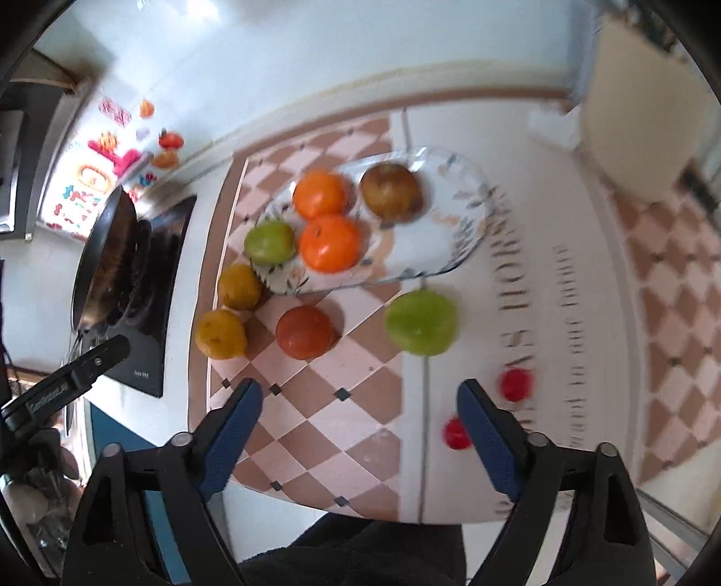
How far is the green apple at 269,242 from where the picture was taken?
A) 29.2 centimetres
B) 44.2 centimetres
A) 29.2 centimetres
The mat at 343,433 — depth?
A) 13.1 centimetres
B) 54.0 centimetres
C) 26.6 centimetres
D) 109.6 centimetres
C) 26.6 centimetres
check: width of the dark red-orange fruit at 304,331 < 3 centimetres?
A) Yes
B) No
B) No
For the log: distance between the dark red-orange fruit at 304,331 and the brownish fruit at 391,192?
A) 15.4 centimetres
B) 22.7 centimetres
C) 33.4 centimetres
A) 15.4 centimetres
